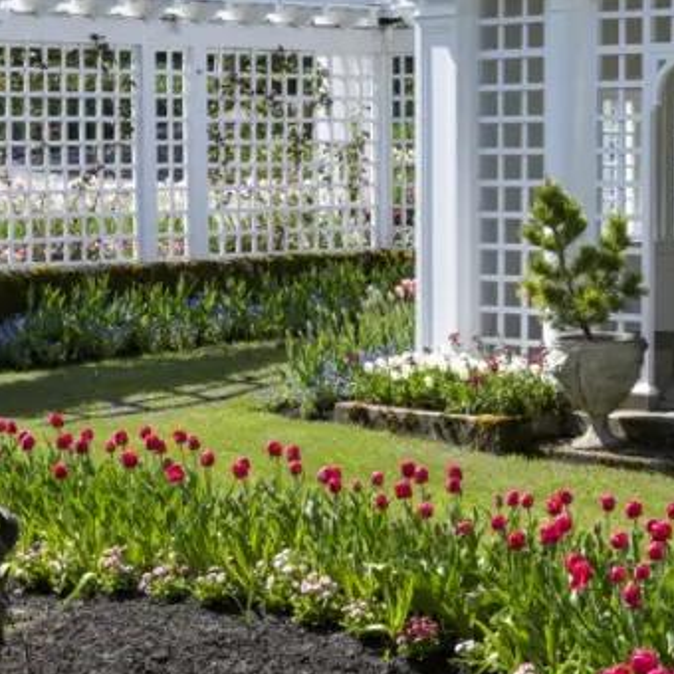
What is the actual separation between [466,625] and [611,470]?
15.7 feet

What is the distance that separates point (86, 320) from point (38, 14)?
102 inches

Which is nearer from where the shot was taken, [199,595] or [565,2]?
[199,595]

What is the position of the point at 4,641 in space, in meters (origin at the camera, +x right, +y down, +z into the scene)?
(-1.23, 1.13, 9.00)

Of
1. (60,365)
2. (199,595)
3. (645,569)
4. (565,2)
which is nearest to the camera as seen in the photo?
(645,569)

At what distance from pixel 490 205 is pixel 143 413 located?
265 centimetres

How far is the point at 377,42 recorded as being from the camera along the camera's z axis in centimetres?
2275

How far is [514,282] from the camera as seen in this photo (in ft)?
49.9

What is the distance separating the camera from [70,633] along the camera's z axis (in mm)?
9298

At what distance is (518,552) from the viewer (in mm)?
8640

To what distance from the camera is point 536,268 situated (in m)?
13.7

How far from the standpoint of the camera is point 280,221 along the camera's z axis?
2235 cm

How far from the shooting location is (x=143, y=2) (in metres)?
20.6

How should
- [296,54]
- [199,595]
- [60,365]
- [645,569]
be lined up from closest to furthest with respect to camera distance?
[645,569]
[199,595]
[60,365]
[296,54]

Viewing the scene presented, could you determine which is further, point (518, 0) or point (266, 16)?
point (266, 16)

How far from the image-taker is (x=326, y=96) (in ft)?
74.6

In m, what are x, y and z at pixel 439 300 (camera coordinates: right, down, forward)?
(0.66, -0.24, 15.61)

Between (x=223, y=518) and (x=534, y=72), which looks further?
(x=534, y=72)

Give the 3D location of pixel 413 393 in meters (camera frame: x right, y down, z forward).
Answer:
(0.47, 0.35, 14.91)

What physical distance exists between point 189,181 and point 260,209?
93cm

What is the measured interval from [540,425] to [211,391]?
11.5 ft

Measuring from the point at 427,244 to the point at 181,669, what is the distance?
23.9 feet

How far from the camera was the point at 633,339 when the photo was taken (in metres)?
13.6
